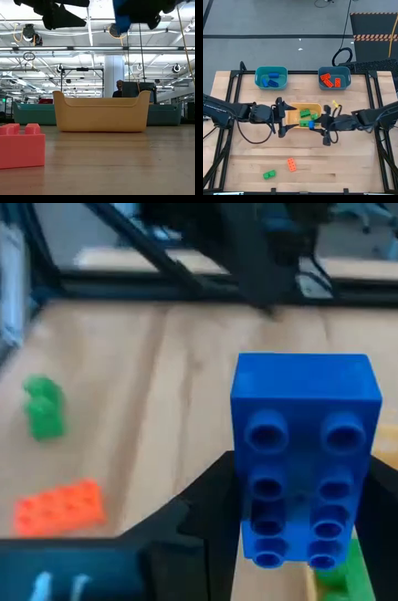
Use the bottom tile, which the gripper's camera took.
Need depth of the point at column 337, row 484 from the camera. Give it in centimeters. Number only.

8.8

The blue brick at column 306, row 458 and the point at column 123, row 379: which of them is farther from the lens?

point at column 123, row 379

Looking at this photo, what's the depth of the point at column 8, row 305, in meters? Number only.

0.510

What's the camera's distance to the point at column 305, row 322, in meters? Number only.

0.513

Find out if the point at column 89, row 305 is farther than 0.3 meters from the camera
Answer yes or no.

yes

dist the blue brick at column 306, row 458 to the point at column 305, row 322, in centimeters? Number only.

46.7

